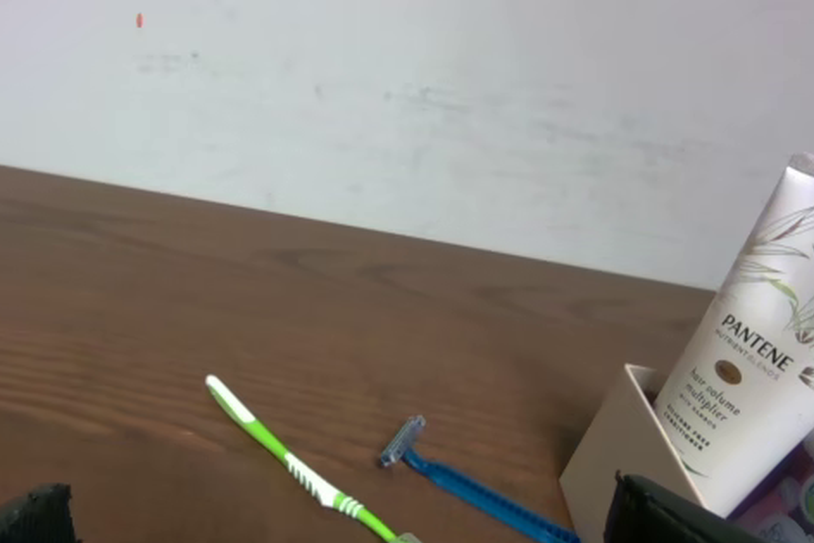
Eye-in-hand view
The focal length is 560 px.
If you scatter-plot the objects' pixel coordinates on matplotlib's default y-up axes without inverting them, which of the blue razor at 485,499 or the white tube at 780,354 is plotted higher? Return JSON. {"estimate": "the blue razor"}
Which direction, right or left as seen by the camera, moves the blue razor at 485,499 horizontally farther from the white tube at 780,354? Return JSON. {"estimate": "left"}
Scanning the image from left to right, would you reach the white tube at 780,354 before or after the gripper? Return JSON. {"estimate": "after"}
